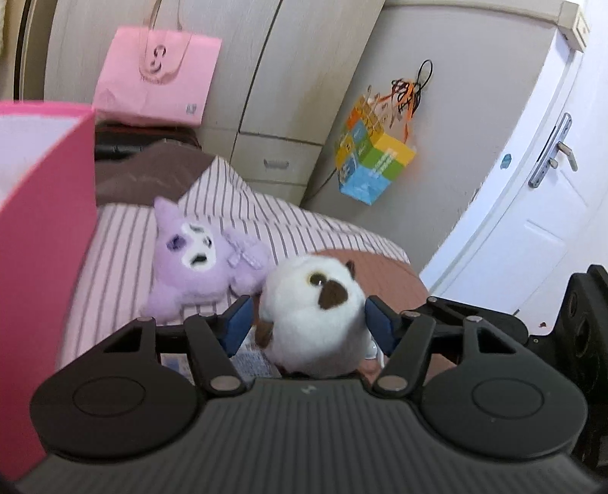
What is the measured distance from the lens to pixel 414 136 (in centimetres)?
64.8

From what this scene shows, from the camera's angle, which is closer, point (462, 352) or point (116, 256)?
point (462, 352)

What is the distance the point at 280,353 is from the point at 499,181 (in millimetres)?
574

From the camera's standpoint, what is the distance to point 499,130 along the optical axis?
0.436 m

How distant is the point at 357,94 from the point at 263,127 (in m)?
0.350

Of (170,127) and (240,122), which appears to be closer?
(170,127)

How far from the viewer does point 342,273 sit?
0.516 ft

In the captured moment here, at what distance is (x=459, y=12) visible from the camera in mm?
465

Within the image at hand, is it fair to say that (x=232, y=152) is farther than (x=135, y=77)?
Yes

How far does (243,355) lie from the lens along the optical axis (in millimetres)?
161

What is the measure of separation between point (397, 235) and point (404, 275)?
39.2 centimetres

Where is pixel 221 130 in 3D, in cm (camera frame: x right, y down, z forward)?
(-27.2, -37.7, 85.0)

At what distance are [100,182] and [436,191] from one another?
0.635m

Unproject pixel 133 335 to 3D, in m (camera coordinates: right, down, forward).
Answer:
(-0.056, 0.030, 0.078)

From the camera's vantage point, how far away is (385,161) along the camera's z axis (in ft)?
2.067

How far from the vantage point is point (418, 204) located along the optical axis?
0.635 metres

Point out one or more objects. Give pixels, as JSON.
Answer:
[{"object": "pink box", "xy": [45, 243]}]

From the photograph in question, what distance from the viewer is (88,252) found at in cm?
18.5
